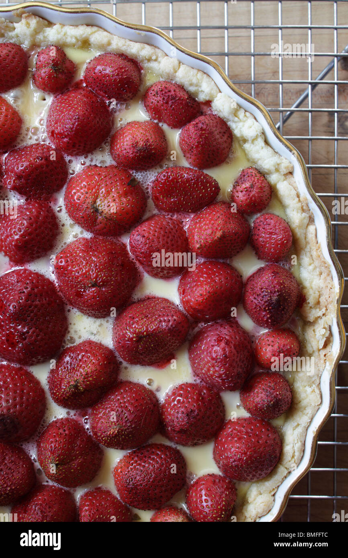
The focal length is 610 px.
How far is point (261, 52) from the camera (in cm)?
30.6
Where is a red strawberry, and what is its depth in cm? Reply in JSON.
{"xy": [95, 275], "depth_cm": 25.6}
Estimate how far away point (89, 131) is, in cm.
26.0
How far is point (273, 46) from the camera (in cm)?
30.4
